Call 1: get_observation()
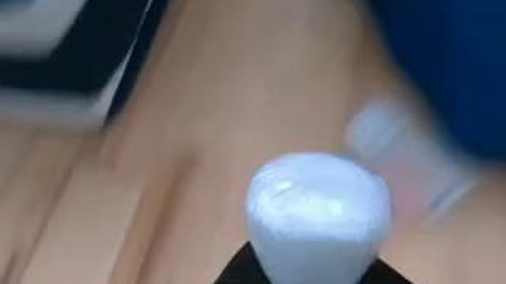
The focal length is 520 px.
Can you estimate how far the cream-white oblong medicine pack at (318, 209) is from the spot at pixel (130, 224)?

about 8.2 inches

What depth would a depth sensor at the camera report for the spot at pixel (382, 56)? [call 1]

about 12.3 inches

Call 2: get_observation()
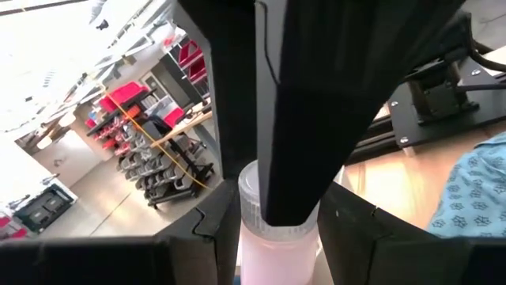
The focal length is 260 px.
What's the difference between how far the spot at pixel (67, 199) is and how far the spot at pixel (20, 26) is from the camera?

about 25.5 inches

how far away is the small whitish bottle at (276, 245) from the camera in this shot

about 4.0 inches

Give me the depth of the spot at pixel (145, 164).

about 107.7 inches

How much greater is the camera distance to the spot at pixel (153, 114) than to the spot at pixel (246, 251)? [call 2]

about 89.5 inches

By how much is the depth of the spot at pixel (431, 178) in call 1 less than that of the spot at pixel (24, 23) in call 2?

116.5 inches

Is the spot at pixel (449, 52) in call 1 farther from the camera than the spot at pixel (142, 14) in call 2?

no

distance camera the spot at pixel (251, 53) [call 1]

about 12.6 inches

